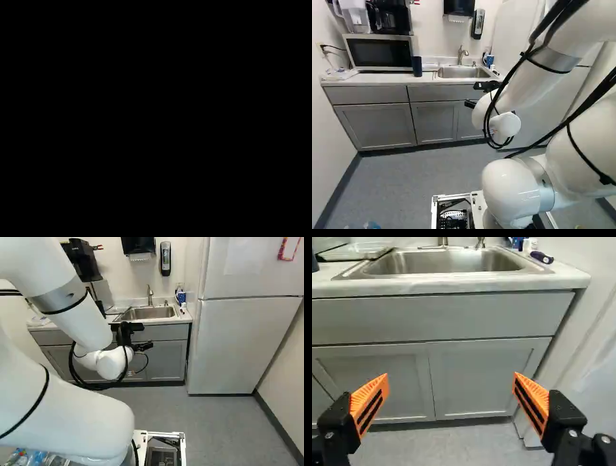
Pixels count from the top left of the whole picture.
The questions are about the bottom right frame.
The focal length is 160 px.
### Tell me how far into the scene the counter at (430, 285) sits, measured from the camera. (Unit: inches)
15 in.

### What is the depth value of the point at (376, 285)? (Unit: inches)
15 in.

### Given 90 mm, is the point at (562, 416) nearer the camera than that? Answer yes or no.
No.

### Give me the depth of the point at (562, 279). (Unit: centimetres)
43 cm.

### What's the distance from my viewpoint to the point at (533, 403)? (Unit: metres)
0.14 m.

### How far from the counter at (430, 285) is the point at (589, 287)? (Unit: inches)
17 in.

